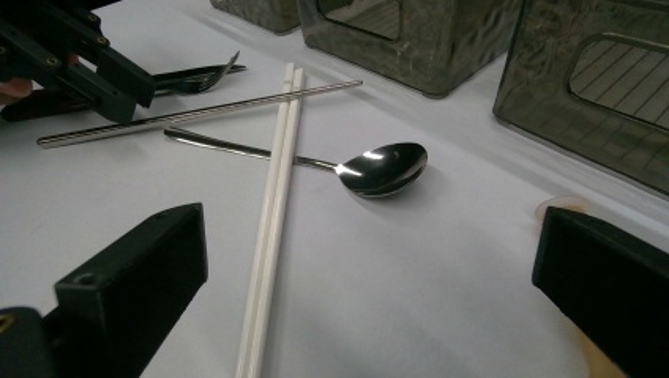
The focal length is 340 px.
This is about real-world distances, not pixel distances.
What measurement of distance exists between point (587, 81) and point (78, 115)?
378 millimetres

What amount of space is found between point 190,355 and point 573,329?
14.7 cm

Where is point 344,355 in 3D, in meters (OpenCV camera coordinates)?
(0.004, 0.063, 0.130)

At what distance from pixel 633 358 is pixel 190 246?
91mm

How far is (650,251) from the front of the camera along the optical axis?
0.065 meters

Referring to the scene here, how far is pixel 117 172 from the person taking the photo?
224mm

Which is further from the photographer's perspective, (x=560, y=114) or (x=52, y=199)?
(x=52, y=199)

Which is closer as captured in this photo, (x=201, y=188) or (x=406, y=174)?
(x=406, y=174)

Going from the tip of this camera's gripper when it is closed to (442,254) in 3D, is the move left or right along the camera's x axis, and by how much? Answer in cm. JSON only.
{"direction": "right", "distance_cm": 3.9}

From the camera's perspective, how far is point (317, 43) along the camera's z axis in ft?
0.948

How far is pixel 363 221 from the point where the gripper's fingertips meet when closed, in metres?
0.059

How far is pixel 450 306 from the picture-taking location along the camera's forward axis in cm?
13.6

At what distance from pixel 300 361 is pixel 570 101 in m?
0.172

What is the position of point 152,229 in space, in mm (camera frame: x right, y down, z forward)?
(-39, 8, 72)

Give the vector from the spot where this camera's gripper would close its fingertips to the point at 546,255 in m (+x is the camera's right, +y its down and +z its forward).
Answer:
(0.042, 0.009, -0.031)

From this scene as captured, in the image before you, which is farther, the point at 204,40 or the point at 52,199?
the point at 204,40

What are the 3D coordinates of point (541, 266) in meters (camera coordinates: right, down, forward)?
(0.051, 0.019, 0.083)

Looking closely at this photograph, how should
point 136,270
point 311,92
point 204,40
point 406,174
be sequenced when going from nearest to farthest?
point 136,270
point 406,174
point 311,92
point 204,40

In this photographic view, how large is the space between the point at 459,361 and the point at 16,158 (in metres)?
0.320

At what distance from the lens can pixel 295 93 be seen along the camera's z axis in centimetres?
24.7

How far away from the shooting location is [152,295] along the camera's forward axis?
0.066m

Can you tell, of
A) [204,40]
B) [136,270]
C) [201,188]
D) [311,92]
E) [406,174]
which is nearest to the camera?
[136,270]

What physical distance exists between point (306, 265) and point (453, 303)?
65 mm

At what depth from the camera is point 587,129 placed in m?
0.167

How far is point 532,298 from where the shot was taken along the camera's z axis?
0.134 meters

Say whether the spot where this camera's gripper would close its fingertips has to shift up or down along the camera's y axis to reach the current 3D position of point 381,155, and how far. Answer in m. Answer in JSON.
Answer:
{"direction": "up", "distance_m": 0.024}

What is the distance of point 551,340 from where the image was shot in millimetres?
123
